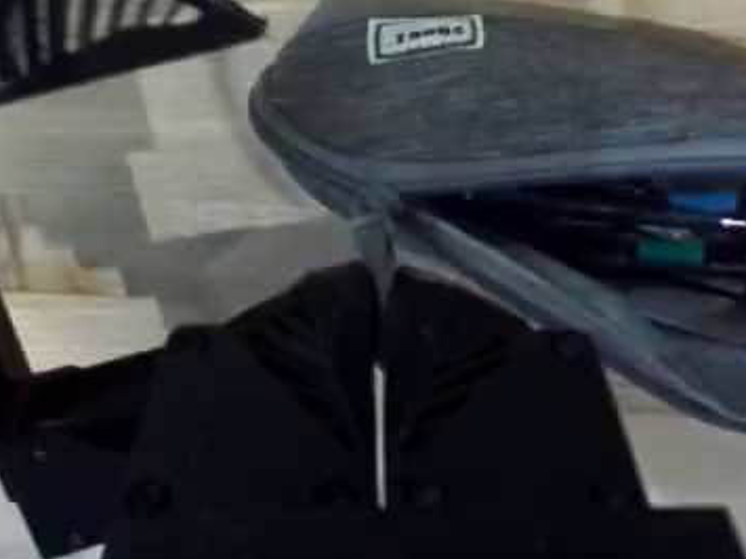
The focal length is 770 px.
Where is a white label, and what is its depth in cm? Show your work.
Pixel: (400, 38)
Edges: (367, 42), (483, 35)
Size in the image = √((483 − 367)² + (42 − 35)²) = 116 px
Physical size ≈ 3.7 cm
Depth = focal length × physical size / size in the image = 770 × 3.7 / 116 = 24.6 cm
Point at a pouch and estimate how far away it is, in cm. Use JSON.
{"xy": [438, 95], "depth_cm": 22.4}
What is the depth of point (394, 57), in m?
0.24
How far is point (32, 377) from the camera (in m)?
0.22
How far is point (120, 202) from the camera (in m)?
0.32
